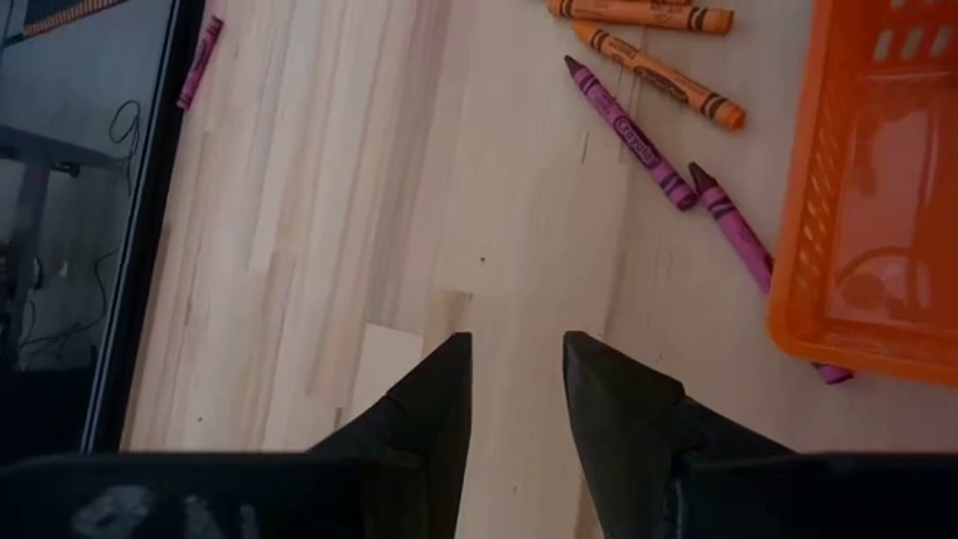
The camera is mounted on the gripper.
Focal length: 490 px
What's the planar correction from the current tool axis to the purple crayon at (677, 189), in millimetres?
Right: 66 mm, up: 22 mm
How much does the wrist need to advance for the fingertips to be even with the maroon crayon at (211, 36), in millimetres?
~344 mm
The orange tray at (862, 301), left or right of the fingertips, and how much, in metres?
Right: 0.116 m
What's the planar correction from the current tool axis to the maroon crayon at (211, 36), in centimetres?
Left: 23.6 cm, up: 10.4 cm
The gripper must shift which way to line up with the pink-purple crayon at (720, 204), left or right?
Right
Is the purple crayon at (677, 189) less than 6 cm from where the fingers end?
No
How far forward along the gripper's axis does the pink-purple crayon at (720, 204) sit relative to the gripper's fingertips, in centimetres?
~8.3 cm
